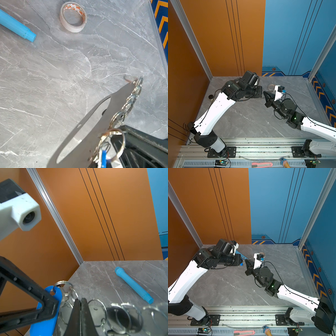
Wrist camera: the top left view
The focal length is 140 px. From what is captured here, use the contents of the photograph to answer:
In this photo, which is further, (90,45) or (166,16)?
(166,16)

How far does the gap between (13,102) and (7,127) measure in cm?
6.3

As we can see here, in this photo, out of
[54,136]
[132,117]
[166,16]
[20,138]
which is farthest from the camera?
[166,16]

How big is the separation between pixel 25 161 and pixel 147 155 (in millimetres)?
375

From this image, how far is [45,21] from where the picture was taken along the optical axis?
47.8cm

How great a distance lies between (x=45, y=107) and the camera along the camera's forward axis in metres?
0.422

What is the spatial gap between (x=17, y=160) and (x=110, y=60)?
41.8cm

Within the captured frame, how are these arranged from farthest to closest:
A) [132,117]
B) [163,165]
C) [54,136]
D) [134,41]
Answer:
[134,41] → [132,117] → [54,136] → [163,165]

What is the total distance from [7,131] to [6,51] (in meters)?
0.207

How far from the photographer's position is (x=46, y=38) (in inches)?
18.37

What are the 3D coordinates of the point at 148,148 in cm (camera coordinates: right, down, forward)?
(5.1, 4.7, 9.9)

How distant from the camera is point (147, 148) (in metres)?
0.098

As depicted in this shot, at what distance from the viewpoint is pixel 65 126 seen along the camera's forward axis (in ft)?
1.403

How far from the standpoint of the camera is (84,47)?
0.504 meters

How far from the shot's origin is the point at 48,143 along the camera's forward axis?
403 millimetres

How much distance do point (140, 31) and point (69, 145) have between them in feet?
1.781

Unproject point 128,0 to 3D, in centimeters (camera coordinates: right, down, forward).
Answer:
(21.0, -35.9, 62.8)

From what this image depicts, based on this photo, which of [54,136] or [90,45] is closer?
[54,136]

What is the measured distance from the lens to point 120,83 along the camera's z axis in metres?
0.523

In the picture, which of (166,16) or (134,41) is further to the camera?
(166,16)

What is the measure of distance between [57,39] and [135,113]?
38.3 cm

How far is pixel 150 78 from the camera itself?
579 mm

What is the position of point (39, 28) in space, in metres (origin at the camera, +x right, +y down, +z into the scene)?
(-0.137, -0.162, 0.467)
